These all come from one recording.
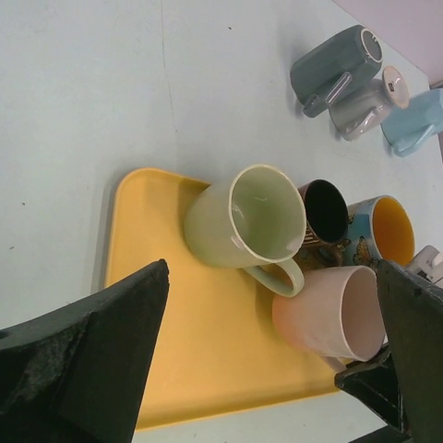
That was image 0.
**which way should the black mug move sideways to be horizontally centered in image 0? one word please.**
Left.

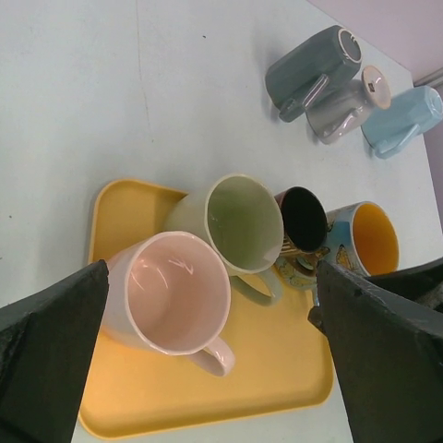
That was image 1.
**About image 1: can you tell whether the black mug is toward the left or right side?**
Right.

